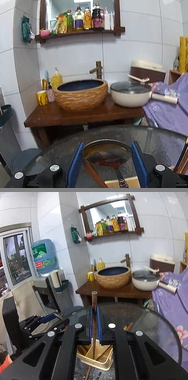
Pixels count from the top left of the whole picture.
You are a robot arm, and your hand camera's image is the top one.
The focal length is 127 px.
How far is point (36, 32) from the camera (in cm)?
82.5
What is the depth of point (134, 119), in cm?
83.3
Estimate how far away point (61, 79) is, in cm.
101.9
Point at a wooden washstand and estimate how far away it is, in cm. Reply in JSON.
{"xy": [83, 115], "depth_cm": 75.0}
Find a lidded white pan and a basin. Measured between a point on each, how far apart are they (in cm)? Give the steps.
Lidded white pan: at (129, 94), depth ≈ 74.1 cm
Basin: at (80, 94), depth ≈ 71.0 cm
Offset across the image ≈ 28.2 cm
Depth offset = 74.1 - 71.0 = 3.1 cm
Distance = √(offset across the image² + depth offset²) = √(28.2² + 3.1²) = 28.4 cm
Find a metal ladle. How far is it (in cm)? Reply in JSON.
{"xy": [107, 152], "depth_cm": 11.4}
